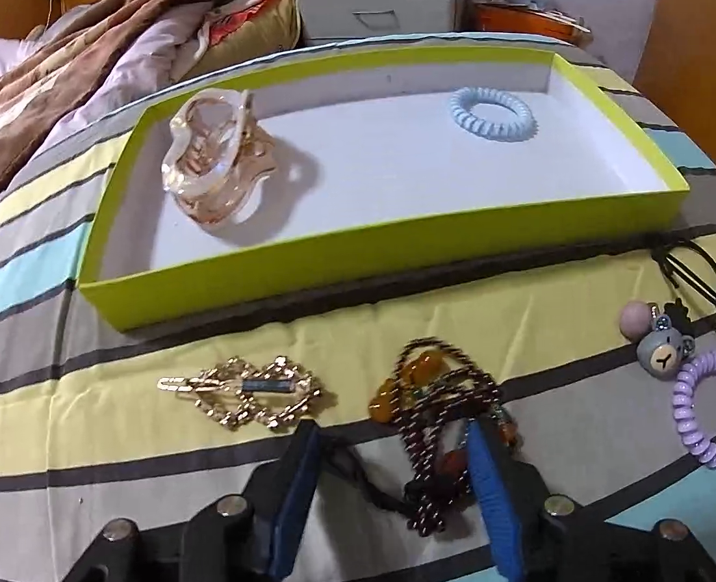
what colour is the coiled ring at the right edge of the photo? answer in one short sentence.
it's light purple.
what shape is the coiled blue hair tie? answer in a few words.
a round ring
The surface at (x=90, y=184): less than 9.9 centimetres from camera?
no
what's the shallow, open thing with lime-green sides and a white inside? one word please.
box
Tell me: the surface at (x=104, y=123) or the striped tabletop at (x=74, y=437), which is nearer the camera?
striped tabletop at (x=74, y=437)
